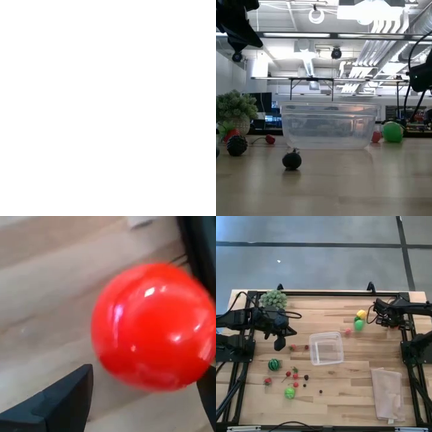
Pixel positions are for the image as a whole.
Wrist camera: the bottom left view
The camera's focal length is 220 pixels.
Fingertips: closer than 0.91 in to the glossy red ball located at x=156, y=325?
No

